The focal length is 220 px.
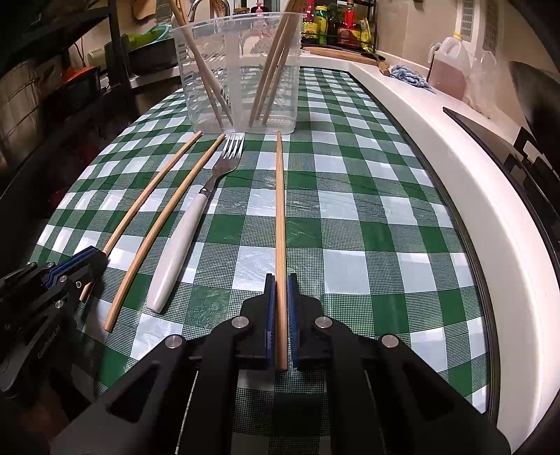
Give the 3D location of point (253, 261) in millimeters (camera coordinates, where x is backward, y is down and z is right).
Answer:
(-140, 21, -17)

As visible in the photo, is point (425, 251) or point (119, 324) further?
point (425, 251)

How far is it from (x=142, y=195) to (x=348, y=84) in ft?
1.729

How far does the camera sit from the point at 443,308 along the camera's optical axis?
0.370 feet

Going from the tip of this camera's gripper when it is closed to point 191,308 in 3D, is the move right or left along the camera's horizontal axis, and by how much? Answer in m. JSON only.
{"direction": "left", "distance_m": 0.056}

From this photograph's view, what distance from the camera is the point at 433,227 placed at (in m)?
0.157

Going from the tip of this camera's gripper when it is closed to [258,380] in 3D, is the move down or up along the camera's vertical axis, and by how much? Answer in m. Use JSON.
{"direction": "down", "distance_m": 0.045}

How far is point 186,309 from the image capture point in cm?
11.7

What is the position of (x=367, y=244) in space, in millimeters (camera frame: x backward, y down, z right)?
(-147, 11, 63)

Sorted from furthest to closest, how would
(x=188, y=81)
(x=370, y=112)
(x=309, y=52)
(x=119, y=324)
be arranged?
1. (x=309, y=52)
2. (x=370, y=112)
3. (x=188, y=81)
4. (x=119, y=324)

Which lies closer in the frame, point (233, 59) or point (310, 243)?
point (310, 243)

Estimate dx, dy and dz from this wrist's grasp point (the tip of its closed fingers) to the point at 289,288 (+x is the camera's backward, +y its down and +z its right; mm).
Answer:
(21, -6, 4)

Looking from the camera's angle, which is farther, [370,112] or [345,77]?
[345,77]

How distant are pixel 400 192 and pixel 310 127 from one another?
0.146 m

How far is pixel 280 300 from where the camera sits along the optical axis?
11.9 centimetres

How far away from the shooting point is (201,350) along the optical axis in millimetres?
68

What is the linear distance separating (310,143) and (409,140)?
0.496 feet

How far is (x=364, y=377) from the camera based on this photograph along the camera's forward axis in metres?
0.050

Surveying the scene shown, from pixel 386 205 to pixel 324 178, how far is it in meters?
0.061

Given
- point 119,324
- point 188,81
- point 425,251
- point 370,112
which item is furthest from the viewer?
point 370,112

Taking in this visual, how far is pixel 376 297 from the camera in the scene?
0.123 meters

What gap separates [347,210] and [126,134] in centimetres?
38.0

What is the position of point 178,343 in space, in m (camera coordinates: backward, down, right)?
(-0.065, 0.042, -0.037)

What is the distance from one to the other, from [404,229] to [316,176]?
0.092 m

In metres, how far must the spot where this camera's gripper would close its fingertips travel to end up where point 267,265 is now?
0.018

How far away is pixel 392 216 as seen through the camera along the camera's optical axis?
0.538 ft

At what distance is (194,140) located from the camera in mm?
240
